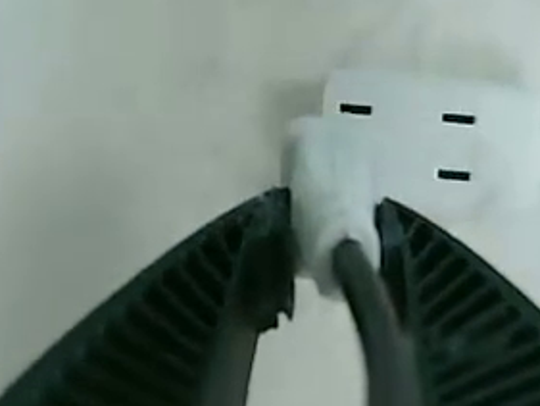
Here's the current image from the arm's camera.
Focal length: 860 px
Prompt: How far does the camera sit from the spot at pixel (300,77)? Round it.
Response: Looks like 0.20 m.

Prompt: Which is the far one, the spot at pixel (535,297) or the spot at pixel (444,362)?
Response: The spot at pixel (535,297), I'd say.

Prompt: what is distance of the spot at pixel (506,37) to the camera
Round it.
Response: It's 0.19 m away.

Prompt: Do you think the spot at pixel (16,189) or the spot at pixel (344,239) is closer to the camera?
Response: the spot at pixel (344,239)

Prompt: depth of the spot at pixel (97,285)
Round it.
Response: 0.21 m, roughly.

